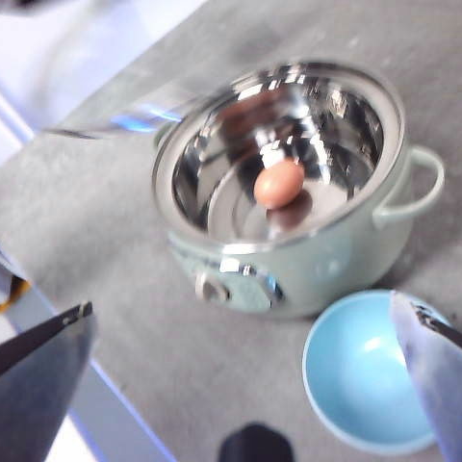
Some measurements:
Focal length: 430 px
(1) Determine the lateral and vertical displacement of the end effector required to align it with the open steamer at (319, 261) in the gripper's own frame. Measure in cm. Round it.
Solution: You'd move 6 centimeters right and 8 centimeters down.
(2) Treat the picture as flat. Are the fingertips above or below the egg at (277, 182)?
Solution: The fingertips appear below the egg at (277, 182) in the picture.
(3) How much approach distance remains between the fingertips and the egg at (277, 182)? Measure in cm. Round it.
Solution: 31 centimeters forward.
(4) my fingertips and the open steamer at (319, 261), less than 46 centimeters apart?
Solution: yes
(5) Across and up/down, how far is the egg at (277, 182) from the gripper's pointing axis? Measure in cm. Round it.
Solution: Shift 3 centimeters right and 4 centimeters down.
